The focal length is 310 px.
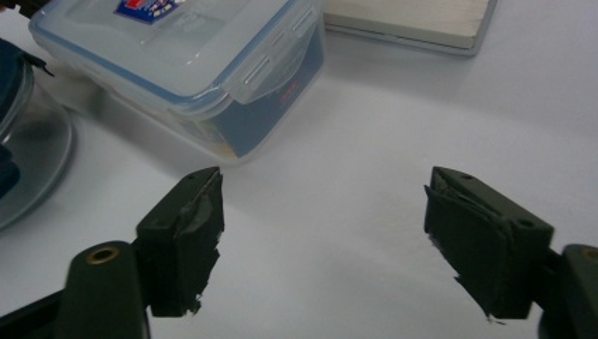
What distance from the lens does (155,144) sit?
0.229 metres

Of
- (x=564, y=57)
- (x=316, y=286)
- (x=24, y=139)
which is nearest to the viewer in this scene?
(x=316, y=286)

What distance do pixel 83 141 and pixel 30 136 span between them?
0.154ft

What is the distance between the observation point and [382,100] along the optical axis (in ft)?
0.676

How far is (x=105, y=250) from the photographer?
66 millimetres

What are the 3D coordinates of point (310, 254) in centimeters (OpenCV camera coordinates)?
(0.7, 4.7, 16.7)

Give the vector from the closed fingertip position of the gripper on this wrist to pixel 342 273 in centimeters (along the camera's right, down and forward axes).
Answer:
(1.4, 4.8, 4.7)

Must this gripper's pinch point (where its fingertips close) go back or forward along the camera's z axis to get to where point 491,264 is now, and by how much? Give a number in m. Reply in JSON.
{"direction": "back", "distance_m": 0.042}

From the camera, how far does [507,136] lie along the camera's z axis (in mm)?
176

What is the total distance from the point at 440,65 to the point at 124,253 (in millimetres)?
217

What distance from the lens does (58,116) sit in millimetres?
258

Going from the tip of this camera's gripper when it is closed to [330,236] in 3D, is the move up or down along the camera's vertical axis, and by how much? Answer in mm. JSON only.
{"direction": "down", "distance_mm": 31}

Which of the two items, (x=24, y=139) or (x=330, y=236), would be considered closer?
(x=330, y=236)

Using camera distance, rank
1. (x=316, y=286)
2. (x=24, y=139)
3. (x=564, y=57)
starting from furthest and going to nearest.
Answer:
(x=24, y=139) > (x=564, y=57) > (x=316, y=286)

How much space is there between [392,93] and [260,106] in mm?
90

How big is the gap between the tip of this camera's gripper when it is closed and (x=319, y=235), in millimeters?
66

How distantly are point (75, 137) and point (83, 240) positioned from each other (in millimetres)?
98

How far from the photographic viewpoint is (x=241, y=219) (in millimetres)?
186

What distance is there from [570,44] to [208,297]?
0.891 ft

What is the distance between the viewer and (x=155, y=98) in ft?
0.506

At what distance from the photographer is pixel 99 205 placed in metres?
0.212

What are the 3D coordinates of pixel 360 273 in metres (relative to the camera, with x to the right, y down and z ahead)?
(0.032, 0.054, 0.157)

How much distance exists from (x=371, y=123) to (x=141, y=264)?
0.536 feet

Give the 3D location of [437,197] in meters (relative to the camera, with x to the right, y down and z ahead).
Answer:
(0.041, 0.008, 0.090)

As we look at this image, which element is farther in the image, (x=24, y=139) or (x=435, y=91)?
(x=24, y=139)

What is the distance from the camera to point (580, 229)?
0.147m
